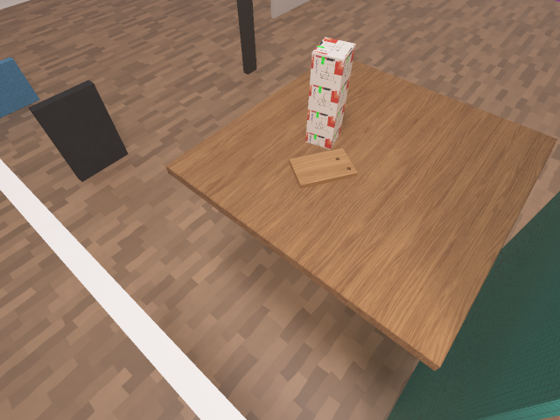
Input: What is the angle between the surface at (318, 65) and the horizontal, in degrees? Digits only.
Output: 90
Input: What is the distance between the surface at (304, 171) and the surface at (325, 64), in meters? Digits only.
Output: 0.240
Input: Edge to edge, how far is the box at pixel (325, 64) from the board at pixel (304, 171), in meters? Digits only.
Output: 0.015
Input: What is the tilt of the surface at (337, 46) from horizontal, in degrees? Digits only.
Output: 0
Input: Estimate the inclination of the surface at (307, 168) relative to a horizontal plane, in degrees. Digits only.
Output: 0
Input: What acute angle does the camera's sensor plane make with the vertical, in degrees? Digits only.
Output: 52
